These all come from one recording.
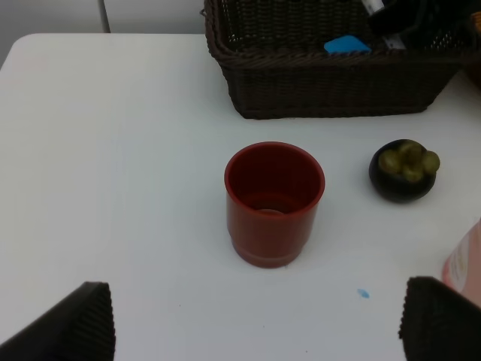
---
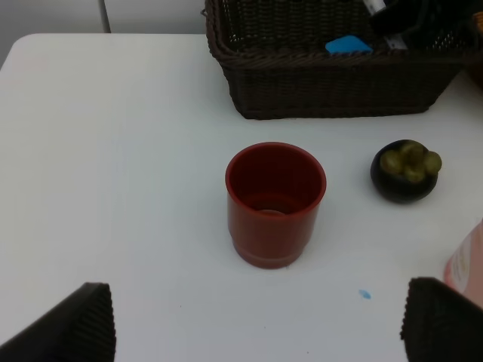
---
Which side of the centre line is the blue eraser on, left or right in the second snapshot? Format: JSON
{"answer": "right"}
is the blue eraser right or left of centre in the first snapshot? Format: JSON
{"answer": "right"}
